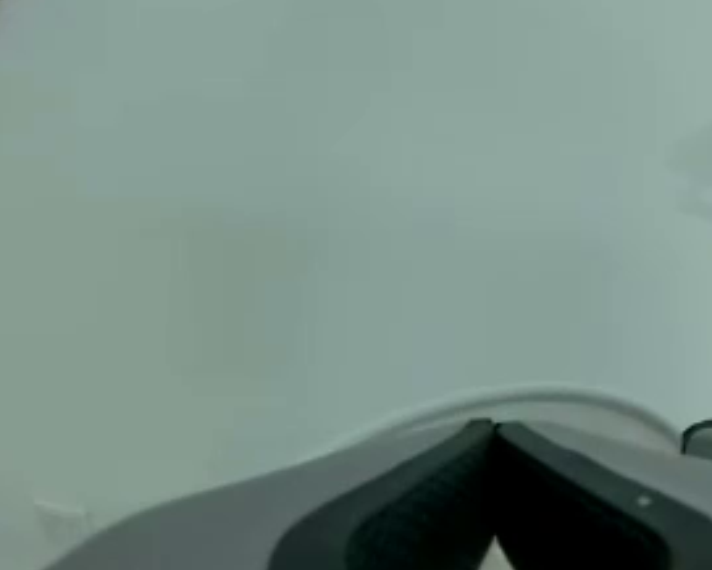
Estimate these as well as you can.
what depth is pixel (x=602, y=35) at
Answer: 348mm
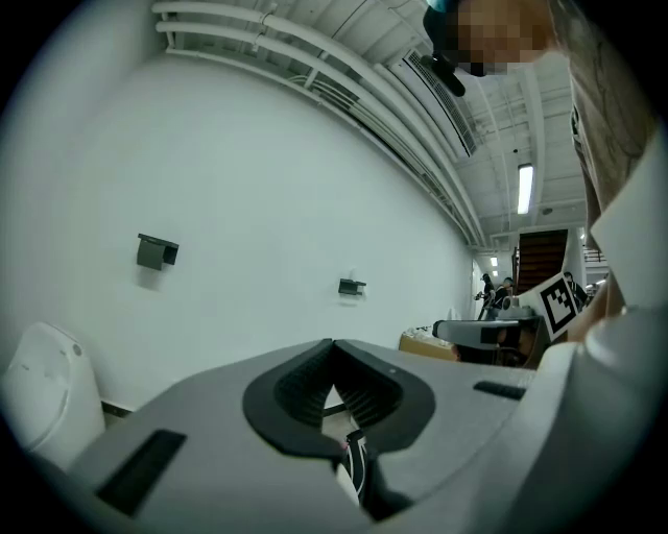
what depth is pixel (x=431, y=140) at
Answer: 1212mm
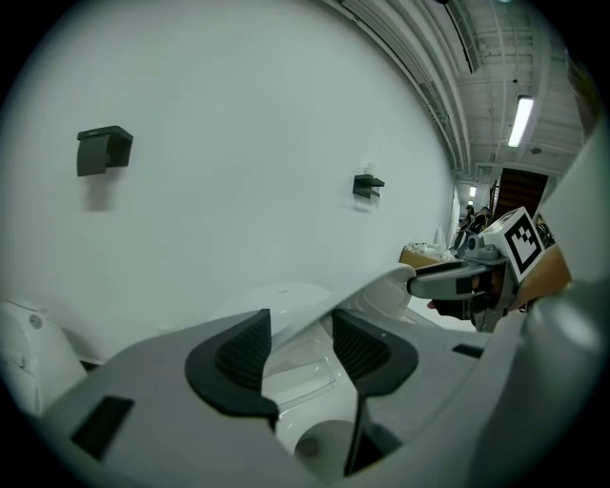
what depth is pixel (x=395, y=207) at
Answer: 1020mm
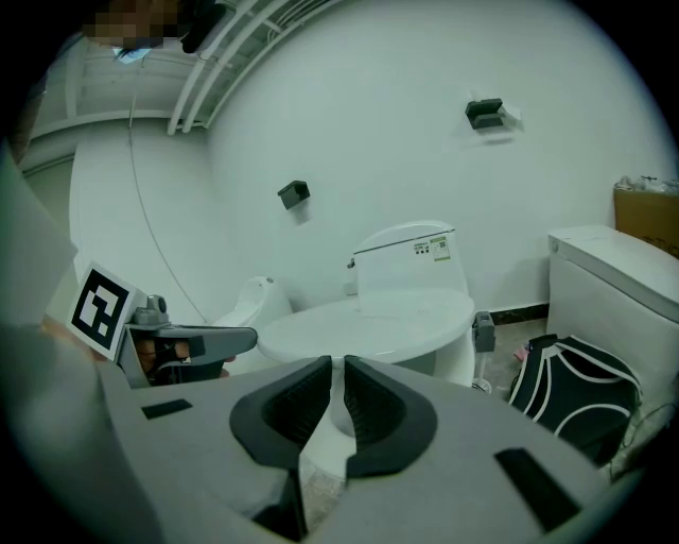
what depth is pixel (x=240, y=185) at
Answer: 1253mm
